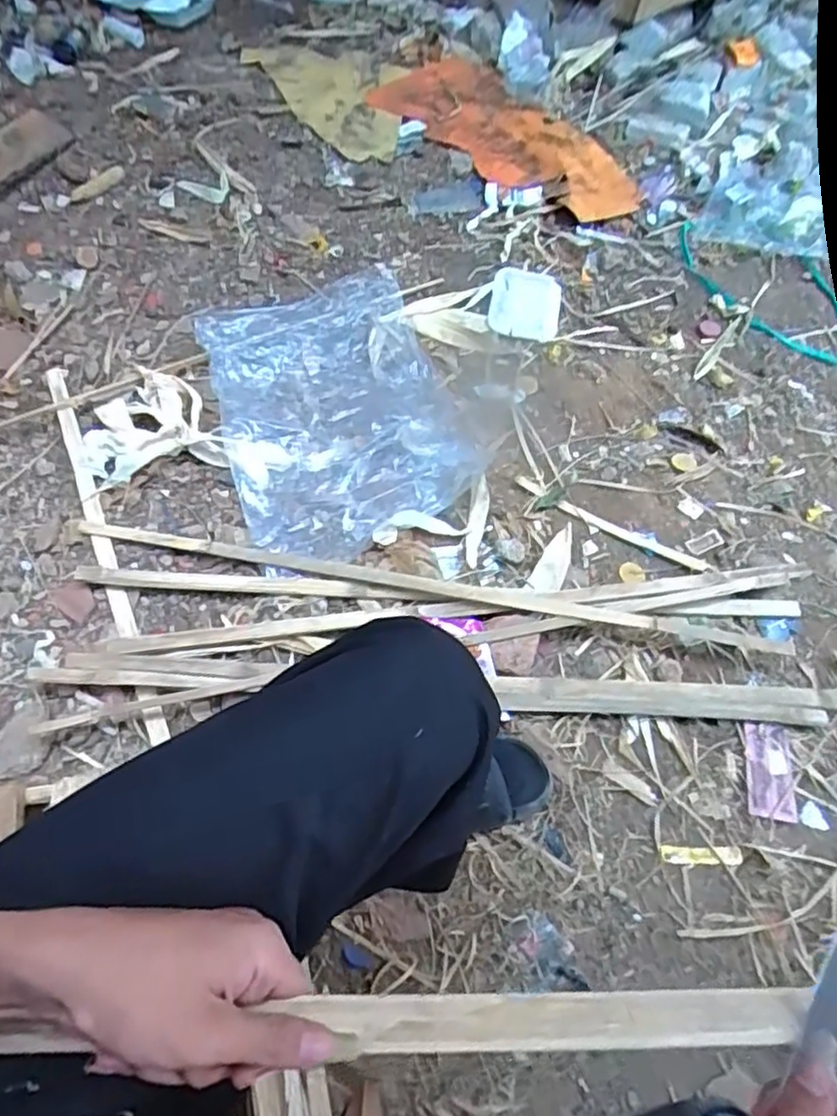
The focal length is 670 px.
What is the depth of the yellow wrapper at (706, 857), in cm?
78.8
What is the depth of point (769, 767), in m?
0.826
